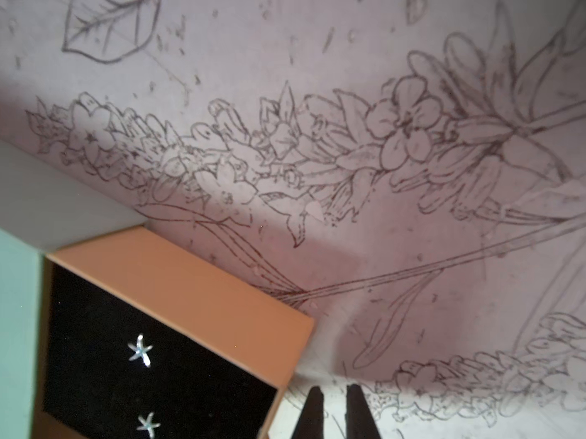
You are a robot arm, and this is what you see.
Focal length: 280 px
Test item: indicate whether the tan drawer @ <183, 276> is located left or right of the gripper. left
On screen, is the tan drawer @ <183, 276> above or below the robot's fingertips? Above.
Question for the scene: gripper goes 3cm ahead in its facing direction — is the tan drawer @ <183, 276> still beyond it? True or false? False.
